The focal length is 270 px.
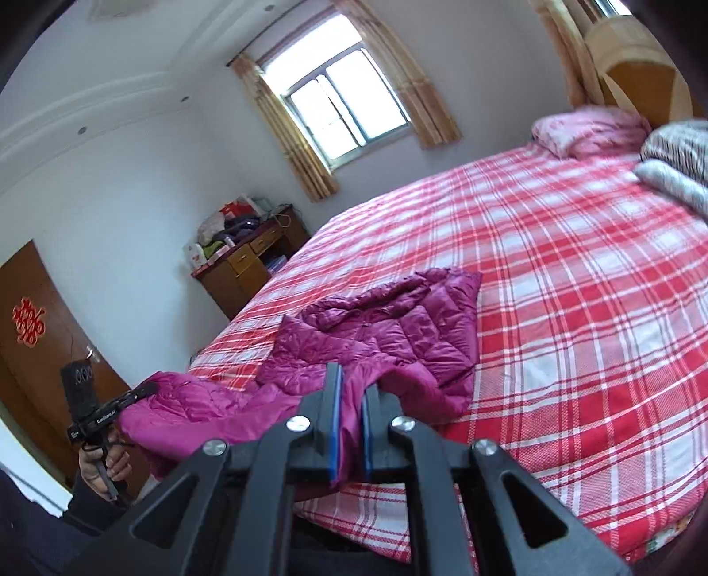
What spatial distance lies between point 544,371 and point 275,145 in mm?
2929

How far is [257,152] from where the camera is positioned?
2.53 m

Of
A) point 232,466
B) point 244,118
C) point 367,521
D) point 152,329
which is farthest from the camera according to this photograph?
point 244,118

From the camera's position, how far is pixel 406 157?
6.793 feet

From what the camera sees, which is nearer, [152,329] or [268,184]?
[152,329]

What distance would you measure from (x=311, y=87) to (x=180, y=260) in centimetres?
207.1

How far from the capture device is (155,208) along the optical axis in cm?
200.9

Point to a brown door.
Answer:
(31, 337)

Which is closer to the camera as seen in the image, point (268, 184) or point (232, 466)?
point (232, 466)

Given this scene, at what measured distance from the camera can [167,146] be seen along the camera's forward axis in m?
2.08

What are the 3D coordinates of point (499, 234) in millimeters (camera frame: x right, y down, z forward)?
(324, -146, 493)

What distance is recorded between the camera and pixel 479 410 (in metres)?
0.24

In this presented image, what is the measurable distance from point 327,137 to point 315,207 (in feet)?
2.45

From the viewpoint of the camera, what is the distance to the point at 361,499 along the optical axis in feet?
0.74

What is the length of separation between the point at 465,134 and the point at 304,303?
1.99 meters

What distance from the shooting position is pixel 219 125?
244.4 centimetres

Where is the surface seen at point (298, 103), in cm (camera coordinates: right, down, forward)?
(-46.3, -197.6, 214.4)

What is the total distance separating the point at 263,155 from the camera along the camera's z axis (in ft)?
8.30
